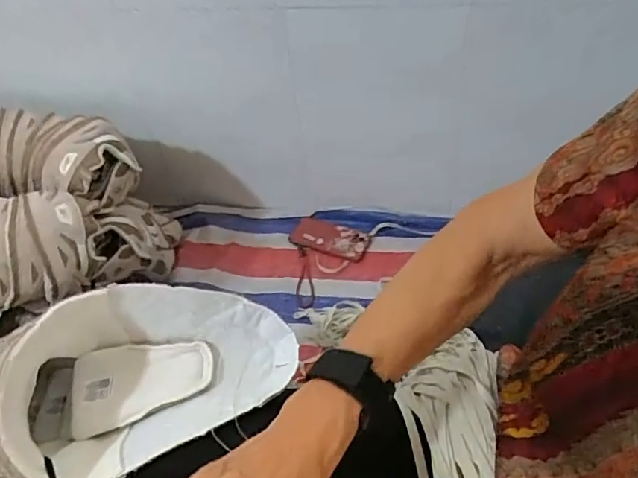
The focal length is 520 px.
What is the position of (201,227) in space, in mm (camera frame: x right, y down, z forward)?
(-245, -24, 1085)

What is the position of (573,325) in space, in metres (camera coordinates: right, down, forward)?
(0.149, 0.051, 0.298)

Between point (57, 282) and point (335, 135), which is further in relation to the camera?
point (335, 135)

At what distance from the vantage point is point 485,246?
1.142ft

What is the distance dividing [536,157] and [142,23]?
2.507ft

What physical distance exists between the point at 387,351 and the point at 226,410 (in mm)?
187

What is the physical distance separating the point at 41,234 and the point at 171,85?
1.244 ft

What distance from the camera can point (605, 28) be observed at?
0.809 meters

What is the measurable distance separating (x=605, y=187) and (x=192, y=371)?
1.255 ft

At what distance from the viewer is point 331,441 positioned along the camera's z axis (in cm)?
31.1

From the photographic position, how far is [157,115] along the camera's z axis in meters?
1.061

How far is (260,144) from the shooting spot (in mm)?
946

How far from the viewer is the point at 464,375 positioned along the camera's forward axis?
0.433 metres

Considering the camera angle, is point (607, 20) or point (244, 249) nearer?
point (607, 20)

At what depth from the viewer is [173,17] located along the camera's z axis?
815 mm

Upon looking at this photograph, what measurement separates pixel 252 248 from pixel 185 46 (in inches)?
16.14

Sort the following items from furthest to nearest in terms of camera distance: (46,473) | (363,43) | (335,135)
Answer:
(335,135) > (363,43) > (46,473)

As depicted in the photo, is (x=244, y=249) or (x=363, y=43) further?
(x=244, y=249)

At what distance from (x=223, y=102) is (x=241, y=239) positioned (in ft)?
0.978

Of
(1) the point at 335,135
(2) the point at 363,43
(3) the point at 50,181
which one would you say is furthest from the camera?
(1) the point at 335,135

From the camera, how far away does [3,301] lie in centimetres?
73.0

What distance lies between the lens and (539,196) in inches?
12.24

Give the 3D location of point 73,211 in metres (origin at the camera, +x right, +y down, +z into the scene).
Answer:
(-0.352, -0.040, 0.747)
